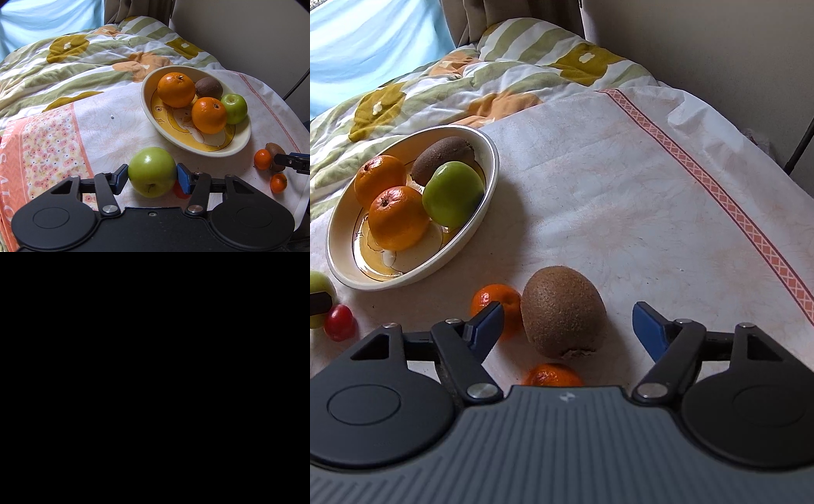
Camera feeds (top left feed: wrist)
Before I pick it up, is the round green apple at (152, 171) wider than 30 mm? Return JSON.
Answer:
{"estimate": true}
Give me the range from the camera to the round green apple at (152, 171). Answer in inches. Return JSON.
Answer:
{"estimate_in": 4.8}
